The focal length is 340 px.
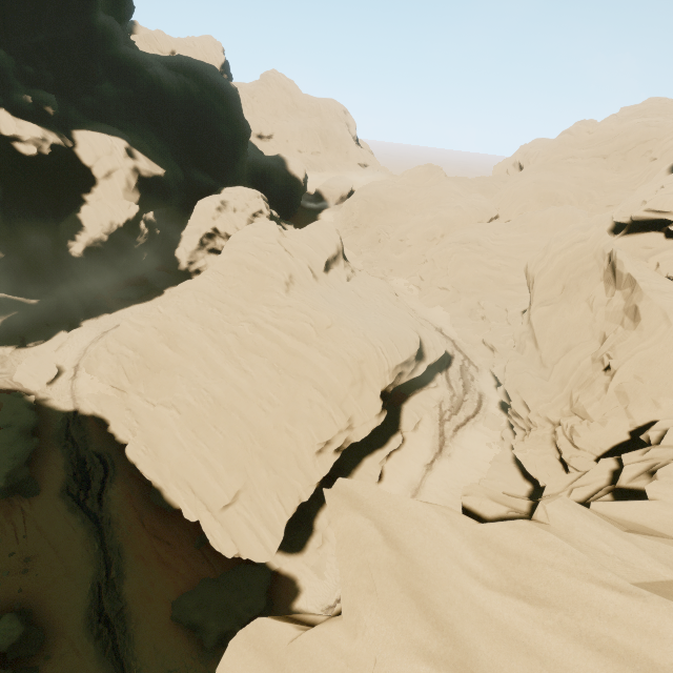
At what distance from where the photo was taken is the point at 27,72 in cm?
3722

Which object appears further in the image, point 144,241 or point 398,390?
point 144,241

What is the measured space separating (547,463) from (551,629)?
63.7 feet

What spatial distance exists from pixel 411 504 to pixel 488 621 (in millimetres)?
1748

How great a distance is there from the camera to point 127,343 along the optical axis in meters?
30.0

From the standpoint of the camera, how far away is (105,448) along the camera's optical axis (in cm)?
2823

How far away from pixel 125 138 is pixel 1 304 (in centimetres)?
2451

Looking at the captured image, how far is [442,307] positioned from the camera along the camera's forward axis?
46.7m

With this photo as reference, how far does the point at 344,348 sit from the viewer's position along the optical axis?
87.0ft

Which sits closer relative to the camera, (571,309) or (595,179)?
(571,309)

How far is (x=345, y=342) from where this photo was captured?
2705cm

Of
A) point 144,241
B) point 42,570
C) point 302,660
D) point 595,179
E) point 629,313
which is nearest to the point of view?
point 302,660

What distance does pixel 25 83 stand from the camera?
37.1 metres

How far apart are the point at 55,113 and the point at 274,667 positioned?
53663 millimetres

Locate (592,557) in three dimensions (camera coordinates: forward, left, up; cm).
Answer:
(451, -343, -297)

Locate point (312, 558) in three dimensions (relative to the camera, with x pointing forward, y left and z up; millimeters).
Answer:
(25219, 1773, -16668)

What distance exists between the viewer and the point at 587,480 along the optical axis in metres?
10.4

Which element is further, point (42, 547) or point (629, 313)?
point (42, 547)

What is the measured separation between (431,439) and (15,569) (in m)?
31.1

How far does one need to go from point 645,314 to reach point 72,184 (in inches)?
2091

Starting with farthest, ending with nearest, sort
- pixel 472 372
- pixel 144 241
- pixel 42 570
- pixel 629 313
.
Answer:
pixel 144 241
pixel 472 372
pixel 42 570
pixel 629 313

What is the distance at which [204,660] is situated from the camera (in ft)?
68.3

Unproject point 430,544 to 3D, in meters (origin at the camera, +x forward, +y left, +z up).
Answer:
(5.30, -1.48, -3.27)
